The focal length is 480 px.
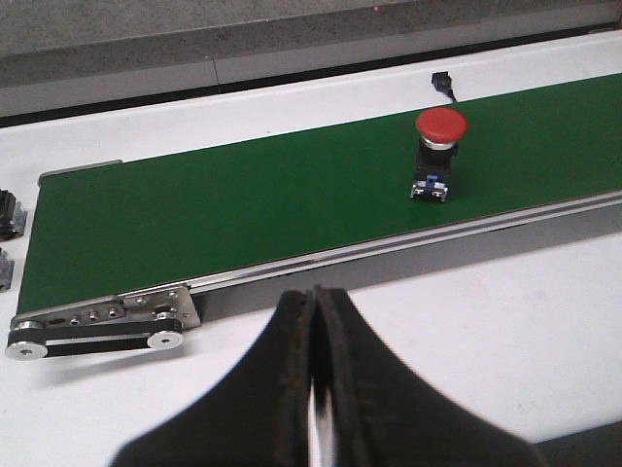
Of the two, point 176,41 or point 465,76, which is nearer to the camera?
point 176,41

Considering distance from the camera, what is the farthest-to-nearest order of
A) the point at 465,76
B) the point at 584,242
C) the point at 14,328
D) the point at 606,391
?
the point at 465,76, the point at 584,242, the point at 606,391, the point at 14,328

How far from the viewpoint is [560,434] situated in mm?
359

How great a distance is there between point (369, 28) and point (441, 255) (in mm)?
314

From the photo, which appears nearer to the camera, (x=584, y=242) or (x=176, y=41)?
(x=584, y=242)

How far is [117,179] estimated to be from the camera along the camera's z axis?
17.69 inches

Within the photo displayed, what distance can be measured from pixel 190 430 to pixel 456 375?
0.367m

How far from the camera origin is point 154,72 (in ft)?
1.968

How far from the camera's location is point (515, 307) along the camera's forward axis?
426mm

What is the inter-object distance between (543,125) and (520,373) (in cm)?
23.9

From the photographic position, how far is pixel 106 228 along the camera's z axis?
0.412 meters

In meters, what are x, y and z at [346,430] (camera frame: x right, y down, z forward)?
(0.005, 0.031, 0.068)

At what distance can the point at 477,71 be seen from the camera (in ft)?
2.132

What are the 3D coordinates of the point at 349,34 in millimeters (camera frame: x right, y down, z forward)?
(48, -225, 608)

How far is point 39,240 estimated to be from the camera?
0.406m

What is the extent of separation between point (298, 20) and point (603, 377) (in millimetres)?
479

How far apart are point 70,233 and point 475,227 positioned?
0.345 metres

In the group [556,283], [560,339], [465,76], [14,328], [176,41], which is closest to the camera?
[14,328]

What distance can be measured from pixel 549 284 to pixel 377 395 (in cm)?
42.4

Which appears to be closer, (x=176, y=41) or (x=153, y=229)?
(x=153, y=229)

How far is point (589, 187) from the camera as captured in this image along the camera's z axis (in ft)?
1.382

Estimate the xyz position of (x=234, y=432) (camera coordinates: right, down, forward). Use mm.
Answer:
(-10, 29, 63)

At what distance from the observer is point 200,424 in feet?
0.212
